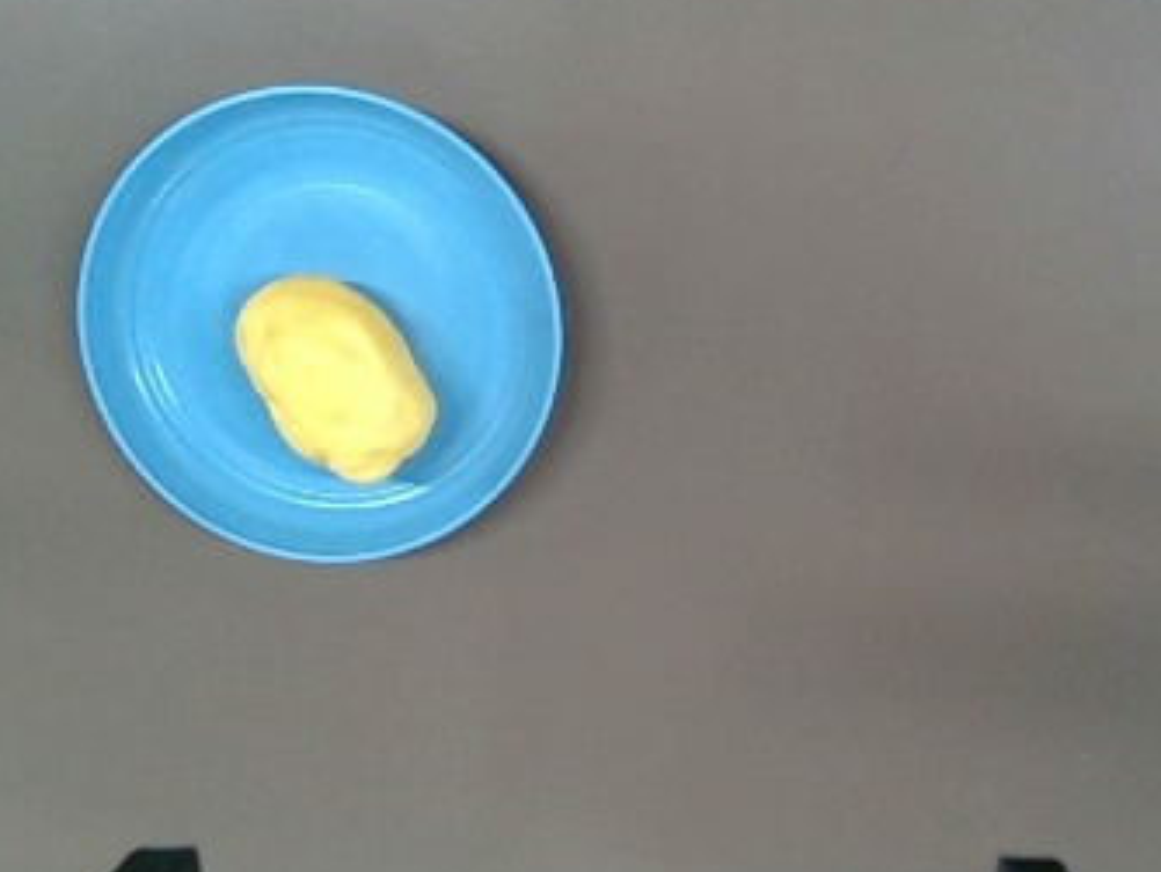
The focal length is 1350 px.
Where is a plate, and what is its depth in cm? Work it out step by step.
Position in the image: (286, 182)
Edge pixels: (78, 324), (561, 324)
Apparent size = 561 − 78 = 483 px
Actual size ≈ 19.9 cm
Distance from the camera = focal length × actual size ÷ apparent size = 1350 × 19.9 ÷ 483 = 55.6 cm
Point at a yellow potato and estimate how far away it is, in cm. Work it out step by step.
Position in the image: (331, 366)
Edge pixels: (279, 281), (393, 471)
Apparent size = √((393 − 279)² + (471 − 281)²) = 222 px
Actual size ≈ 8.8 cm
Distance from the camera = focal length × actual size ÷ apparent size = 1350 × 8.8 ÷ 222 = 53.5 cm
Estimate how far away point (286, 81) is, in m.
0.551
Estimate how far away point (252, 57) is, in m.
0.549
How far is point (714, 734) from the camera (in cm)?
60.8
